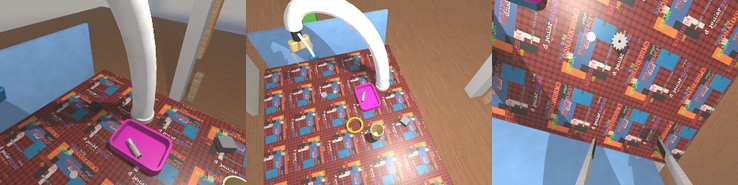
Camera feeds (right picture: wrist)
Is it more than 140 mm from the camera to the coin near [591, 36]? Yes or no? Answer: Yes
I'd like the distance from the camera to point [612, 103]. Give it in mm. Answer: 321
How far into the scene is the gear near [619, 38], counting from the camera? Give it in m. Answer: 0.25
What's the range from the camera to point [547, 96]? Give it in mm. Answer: 304
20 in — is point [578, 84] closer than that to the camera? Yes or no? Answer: Yes
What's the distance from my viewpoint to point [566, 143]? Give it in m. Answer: 0.45
